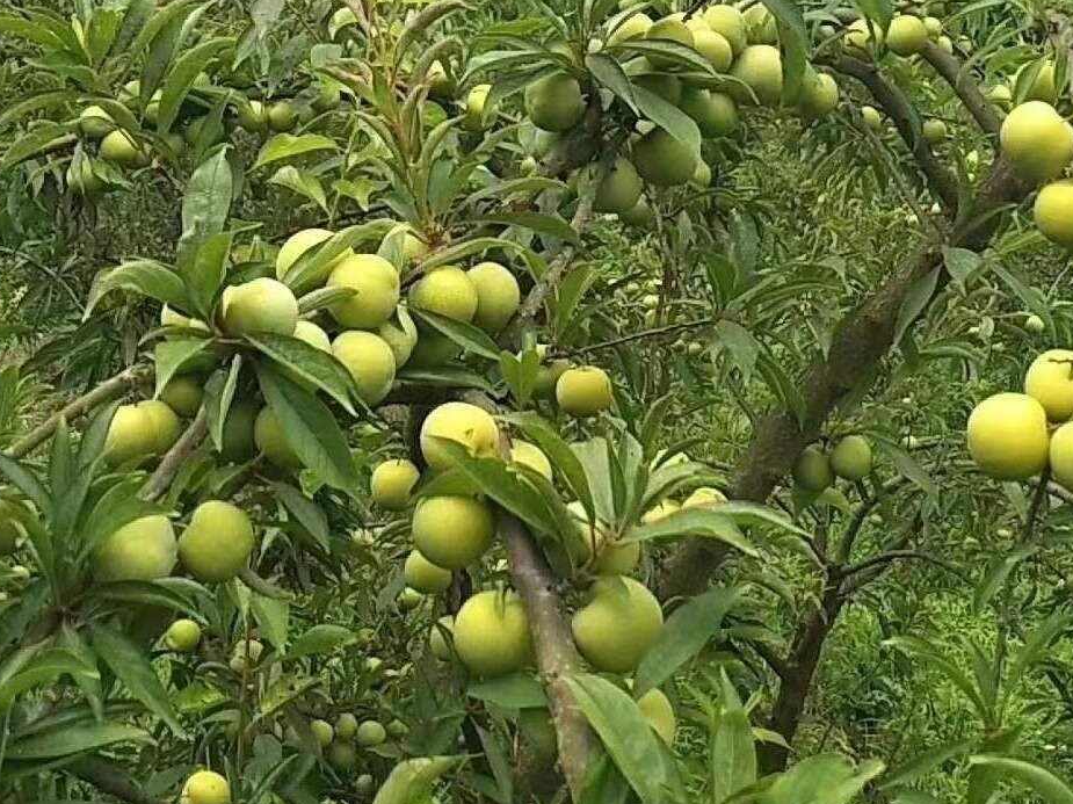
**Wider than 0.02 m? I mean the tree branch at (841, 374). Yes or no?**
Yes

**Let's figure out how wide the pale yellow fruit at (617, 624) is. I need it in m.**
Around 0.045 m

**Looking at this photo, what's the depth of the green leaf at (74, 739)? I need it in m.**
Around 0.927 m

**Please tell me whether the pale yellow fruit at (617, 624) or the tree branch at (841, 374) is farther from the camera.**
The tree branch

